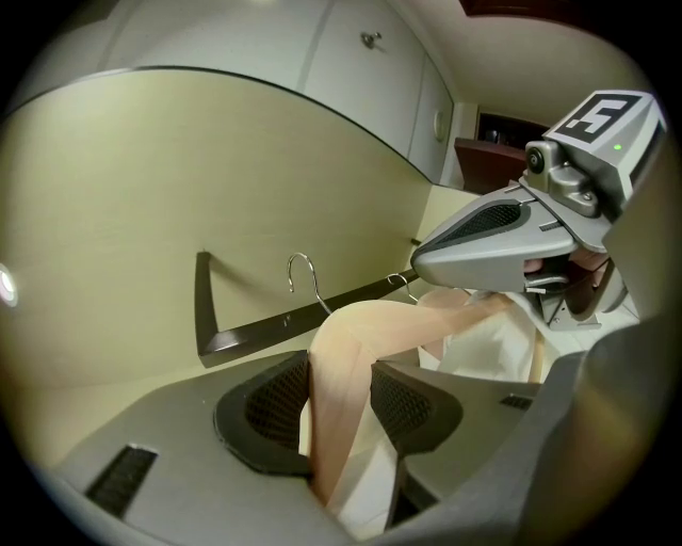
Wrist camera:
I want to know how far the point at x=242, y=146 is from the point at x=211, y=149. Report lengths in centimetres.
4.9 centimetres
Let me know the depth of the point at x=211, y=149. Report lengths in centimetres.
16.9 centimetres
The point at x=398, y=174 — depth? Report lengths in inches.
17.8 inches
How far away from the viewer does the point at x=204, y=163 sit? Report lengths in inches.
6.8 inches
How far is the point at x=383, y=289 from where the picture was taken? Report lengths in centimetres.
24.8 centimetres
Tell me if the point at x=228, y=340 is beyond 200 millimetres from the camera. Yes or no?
no
